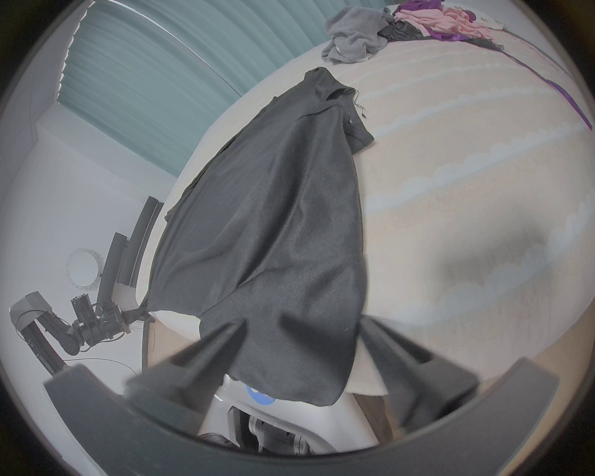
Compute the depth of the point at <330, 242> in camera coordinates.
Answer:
11 centimetres
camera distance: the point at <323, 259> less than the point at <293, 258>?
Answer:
Yes
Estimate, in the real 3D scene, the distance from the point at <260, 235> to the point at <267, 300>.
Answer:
6 centimetres
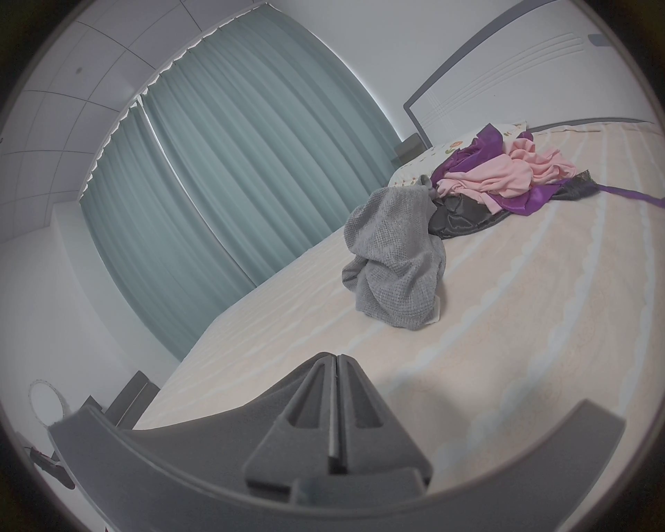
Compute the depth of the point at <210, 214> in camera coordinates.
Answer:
127 centimetres
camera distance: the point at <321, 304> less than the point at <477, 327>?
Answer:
No
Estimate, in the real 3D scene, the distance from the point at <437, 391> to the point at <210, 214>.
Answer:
166 centimetres
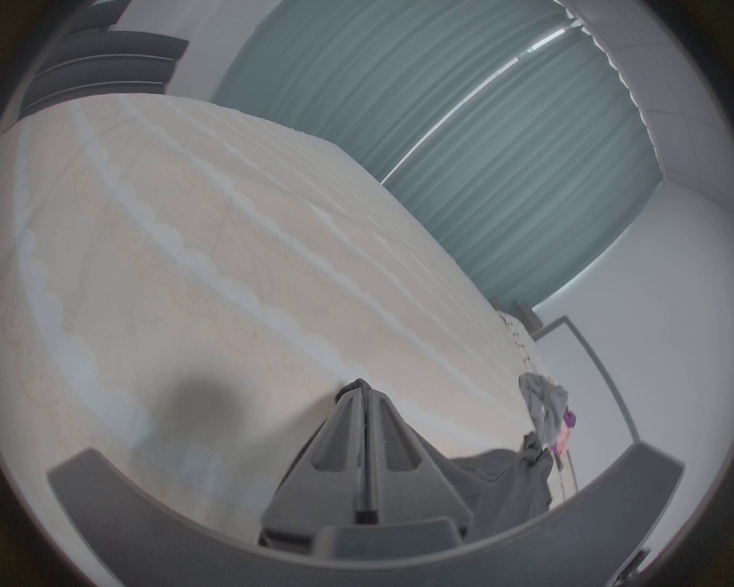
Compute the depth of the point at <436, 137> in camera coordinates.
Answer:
101 centimetres
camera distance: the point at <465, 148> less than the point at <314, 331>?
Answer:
No
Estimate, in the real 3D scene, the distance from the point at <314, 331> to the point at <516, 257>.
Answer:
174 centimetres
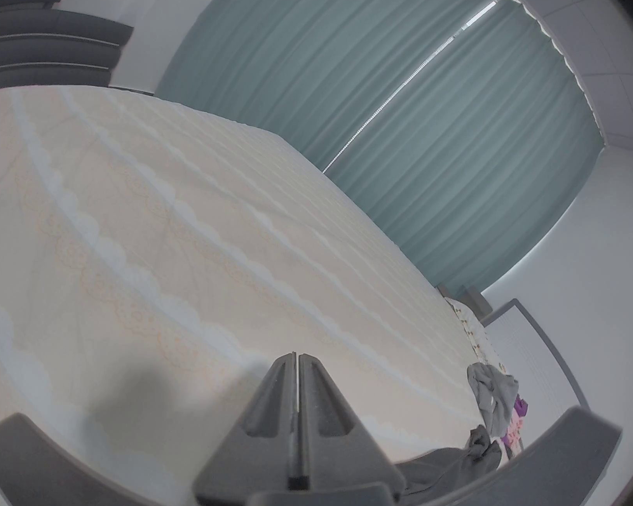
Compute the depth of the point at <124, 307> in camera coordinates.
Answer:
8 centimetres
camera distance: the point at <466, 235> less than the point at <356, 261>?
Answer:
No
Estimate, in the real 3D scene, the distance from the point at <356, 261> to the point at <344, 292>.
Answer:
14 centimetres
